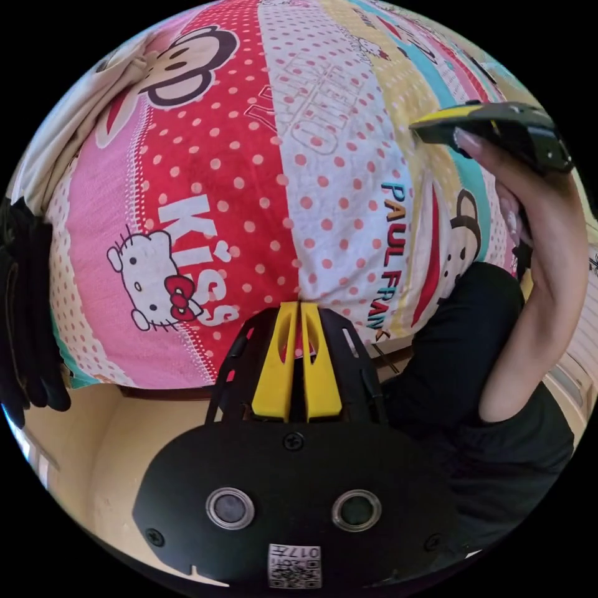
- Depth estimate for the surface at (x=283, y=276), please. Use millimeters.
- 126 mm
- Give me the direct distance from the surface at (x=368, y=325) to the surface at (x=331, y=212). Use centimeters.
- 11.5 cm
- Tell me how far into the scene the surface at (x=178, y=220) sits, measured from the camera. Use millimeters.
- 93 mm
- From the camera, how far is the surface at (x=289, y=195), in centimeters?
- 10.6 cm
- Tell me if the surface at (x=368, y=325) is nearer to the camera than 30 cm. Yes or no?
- yes
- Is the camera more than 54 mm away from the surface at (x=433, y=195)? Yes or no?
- yes
